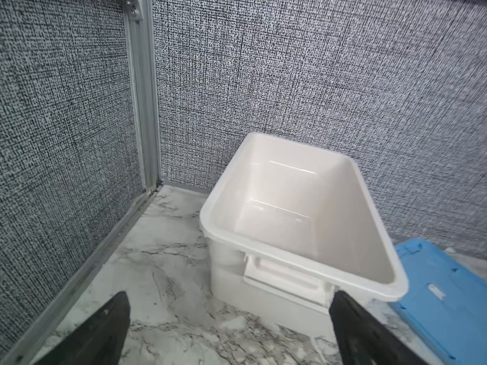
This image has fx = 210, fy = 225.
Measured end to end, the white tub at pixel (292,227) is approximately 0.341 meters.
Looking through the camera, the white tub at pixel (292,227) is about 0.513 meters away.
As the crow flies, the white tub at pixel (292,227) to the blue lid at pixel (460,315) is 0.326 meters.
